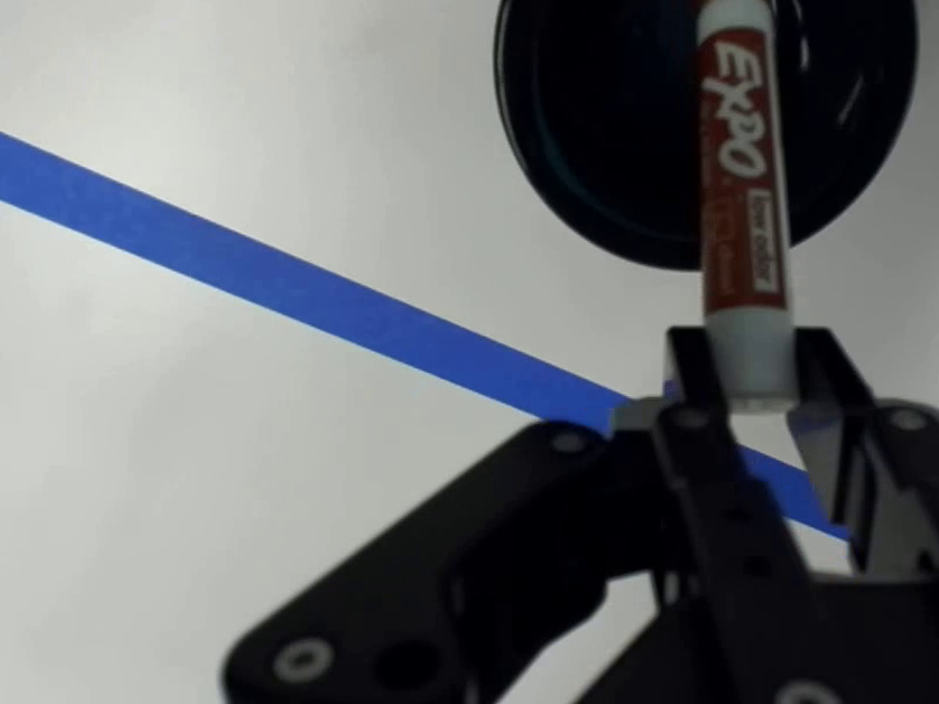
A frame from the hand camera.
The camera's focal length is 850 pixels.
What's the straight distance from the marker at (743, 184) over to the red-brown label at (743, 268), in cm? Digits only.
1.9
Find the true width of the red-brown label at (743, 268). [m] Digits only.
0.016
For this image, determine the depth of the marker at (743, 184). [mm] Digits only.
175
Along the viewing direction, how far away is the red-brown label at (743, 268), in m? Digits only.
0.168
